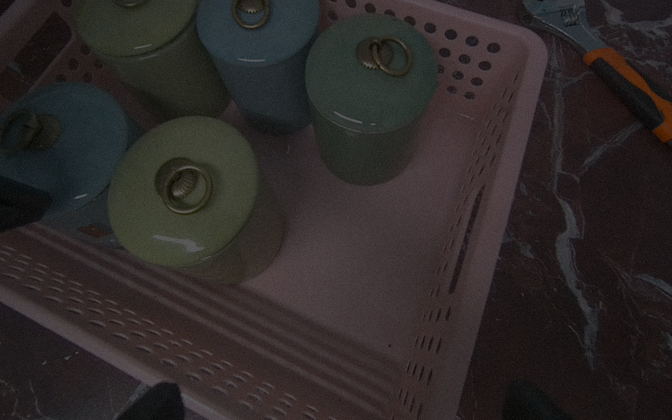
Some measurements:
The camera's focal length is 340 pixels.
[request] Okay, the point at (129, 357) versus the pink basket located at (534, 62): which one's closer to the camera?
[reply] The point at (129, 357).
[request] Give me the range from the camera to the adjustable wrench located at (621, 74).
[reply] About 0.282 metres.
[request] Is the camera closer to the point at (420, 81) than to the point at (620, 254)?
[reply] Yep.
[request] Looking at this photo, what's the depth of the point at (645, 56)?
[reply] About 0.303 metres.
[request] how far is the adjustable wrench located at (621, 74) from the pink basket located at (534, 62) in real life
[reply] About 0.145 metres.
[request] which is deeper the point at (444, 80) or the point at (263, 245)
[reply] The point at (444, 80).
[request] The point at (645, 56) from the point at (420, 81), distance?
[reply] About 0.264 metres.
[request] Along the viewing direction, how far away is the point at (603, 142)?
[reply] About 0.278 metres.
